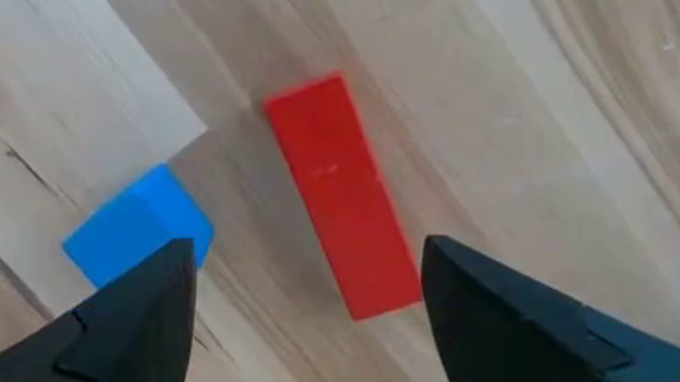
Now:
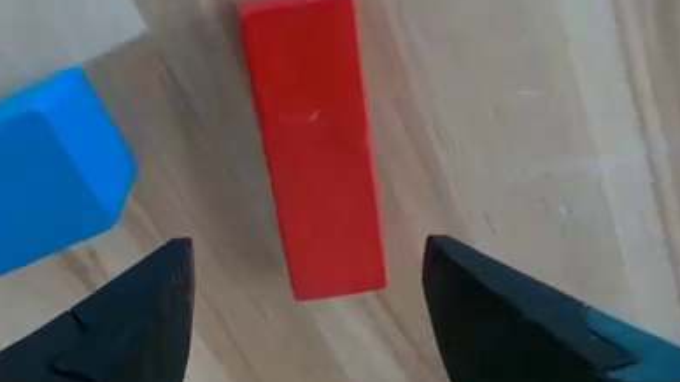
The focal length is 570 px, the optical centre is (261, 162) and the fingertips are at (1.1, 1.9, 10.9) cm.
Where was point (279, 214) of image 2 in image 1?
[325, 250]
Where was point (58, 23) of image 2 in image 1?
[145, 138]
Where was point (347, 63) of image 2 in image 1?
[349, 124]
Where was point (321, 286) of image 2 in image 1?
[370, 306]
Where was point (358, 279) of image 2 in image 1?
[400, 296]
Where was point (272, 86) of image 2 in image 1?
[298, 150]
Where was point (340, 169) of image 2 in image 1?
[363, 204]
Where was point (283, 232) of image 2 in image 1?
[332, 264]
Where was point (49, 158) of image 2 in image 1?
[149, 224]
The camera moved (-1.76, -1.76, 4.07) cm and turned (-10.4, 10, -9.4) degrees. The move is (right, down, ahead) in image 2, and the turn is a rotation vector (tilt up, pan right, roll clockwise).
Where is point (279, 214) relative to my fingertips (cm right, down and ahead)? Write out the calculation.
Same point in image 1: (325, 250)
Lens distortion: small
With the camera's turn undone = (325, 250) rotated by (10.4, -10, 9.4) degrees = (219, 147)
Parallax in y = 147 - 214 = -67 px
Pixels from centre = 147 - 162 = -15 px
Depth = (focal length * move down - pixels from centre * move ahead) / parallax = (570 * (-1.76) - (-15) * 4.07) / (-67) = (-1003.2 - (-61.05)) / (-67) = -942.15 / (-67) = 14.1 cm
Right of the camera = (x - centre x) * depth / focal length = (279 - 261) * 14.1 / 570 = 0.4 cm
Down from the camera = (y - centre y) * depth / focal length = (214 - 162) * 14.1 / 570 = 1.3 cm
Offset = (right, down, depth) - fingertips = (0.4, 1.3, 14.1) - (1.1, 1.9, 10.9) = (-0.7, -0.6, 3.2) cm
Between the fingers? no
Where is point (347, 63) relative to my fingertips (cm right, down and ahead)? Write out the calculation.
Same point in image 1: (349, 124)
Lens distortion: small
With the camera's turn undone = (349, 124) rotated by (10.4, -10, 9.4) degrees = (264, 26)
Parallax in x = 264 - 347 = -83 px
Pixels from centre = 264 - 261 = 3 px
Depth = (focal length * move right - pixels from centre * move ahead) / parallax = (570 * (-1.76) - 3 * 4.07) / (-83) = (-1003.2 - 12.21) / (-83) = -1015.41 / (-83) = 12.2 cm
Right of the camera = (x - centre x) * depth / focal length = (347 - 261) * 12.2 / 570 = 1.8 cm
Down from the camera = (y - centre y) * depth / focal length = (63 - 162) * 12.2 / 570 = -2.1 cm
Offset = (right, down, depth) - fingertips = (1.8, -2.1, 12.2) - (1.1, 1.9, 10.9) = (0.7, -4.0, 1.3) cm
Between the fingers? no
